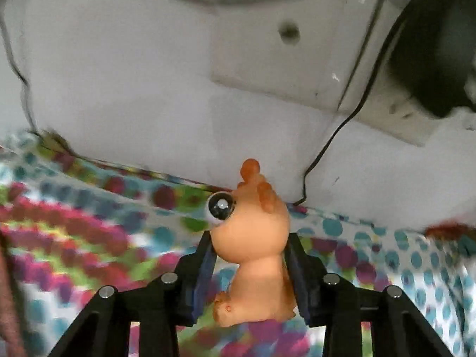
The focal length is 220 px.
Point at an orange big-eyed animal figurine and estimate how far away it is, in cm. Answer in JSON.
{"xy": [250, 218], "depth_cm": 9.9}
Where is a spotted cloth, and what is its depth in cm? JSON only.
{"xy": [82, 225], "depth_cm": 17.5}
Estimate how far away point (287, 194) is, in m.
0.21
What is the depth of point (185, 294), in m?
0.07
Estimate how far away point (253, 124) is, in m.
0.16
